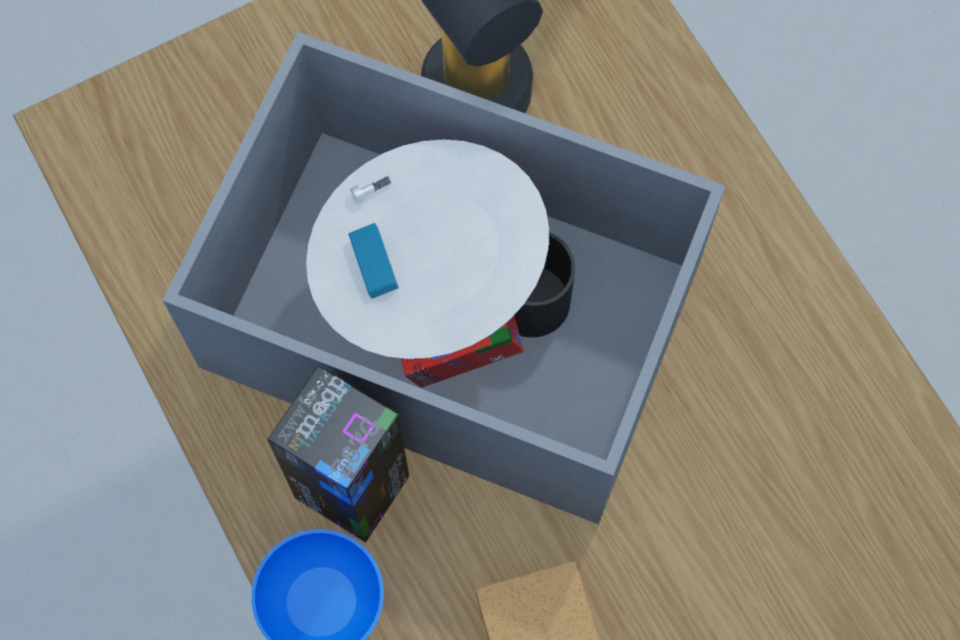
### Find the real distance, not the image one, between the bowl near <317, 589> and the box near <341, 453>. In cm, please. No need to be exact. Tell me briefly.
Approximately 20 cm.

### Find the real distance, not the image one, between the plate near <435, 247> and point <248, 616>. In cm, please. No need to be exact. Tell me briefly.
Approximately 103 cm.

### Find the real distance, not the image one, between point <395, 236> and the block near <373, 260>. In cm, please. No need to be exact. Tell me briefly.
Approximately 4 cm.

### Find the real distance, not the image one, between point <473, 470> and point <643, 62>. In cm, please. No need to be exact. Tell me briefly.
Approximately 44 cm.

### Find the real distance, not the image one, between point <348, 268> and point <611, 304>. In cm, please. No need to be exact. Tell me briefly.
Approximately 25 cm.

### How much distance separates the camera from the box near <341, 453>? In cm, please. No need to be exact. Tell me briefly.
That's 122 cm.

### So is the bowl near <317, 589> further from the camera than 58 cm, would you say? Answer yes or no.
Yes

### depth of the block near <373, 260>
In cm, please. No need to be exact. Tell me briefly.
About 133 cm.

